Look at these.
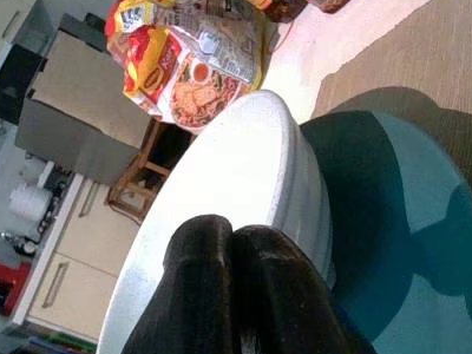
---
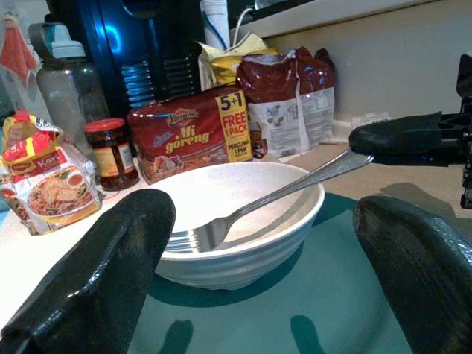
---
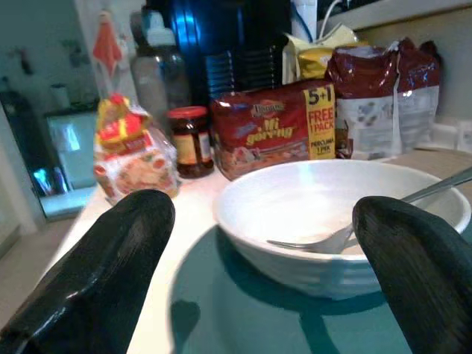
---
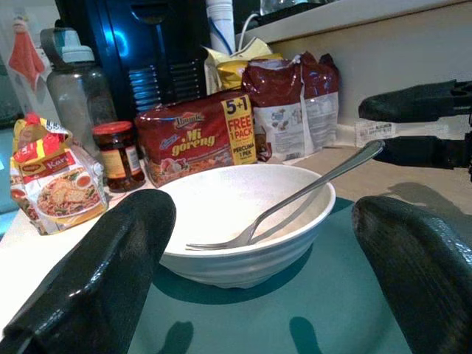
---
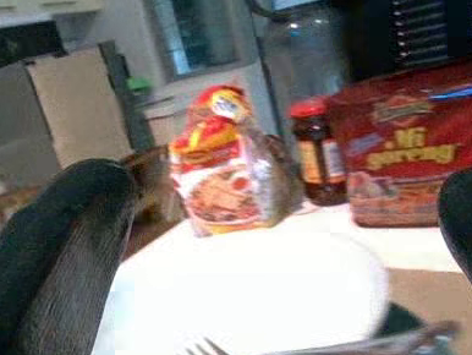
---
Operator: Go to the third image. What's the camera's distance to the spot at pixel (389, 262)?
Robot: About 3.2 inches.
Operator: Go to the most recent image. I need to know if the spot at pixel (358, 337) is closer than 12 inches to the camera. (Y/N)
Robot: Y.
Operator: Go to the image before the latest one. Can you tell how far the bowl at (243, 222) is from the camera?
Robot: The bowl at (243, 222) sits about 11.6 inches away.
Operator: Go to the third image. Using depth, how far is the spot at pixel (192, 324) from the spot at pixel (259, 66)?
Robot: That's roughly 20.8 inches.
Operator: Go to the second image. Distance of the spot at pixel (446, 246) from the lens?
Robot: I'd estimate 2.5 inches.
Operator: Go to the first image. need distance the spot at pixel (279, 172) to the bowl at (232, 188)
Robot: About 3.7 inches apart.
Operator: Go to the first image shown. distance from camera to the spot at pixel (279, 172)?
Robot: Somewhere near 6.0 inches.
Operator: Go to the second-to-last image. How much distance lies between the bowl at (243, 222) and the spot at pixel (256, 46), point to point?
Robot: 18.6 inches
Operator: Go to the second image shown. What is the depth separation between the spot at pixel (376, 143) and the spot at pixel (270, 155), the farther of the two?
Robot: The spot at pixel (270, 155) is 11.7 inches farther back.
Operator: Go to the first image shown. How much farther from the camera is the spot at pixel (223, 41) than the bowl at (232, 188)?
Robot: Around 6.7 inches, I think.
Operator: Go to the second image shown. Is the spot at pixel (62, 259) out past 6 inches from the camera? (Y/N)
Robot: N.
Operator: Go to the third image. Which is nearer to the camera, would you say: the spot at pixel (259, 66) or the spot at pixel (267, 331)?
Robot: It's the spot at pixel (267, 331).
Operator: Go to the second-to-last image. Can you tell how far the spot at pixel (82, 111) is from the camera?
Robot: Somewhere near 18.8 inches.
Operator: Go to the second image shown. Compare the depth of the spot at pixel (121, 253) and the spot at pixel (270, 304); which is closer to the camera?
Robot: The spot at pixel (121, 253), it seems.
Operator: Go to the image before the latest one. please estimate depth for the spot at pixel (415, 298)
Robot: Estimated at 2.8 inches.
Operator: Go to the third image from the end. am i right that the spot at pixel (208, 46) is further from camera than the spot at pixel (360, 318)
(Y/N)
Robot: Y.
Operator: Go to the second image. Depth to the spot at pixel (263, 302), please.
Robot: It's 8.1 inches away.
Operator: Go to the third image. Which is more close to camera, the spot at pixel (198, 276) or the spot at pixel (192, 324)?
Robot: The spot at pixel (192, 324) is nearer the lens.
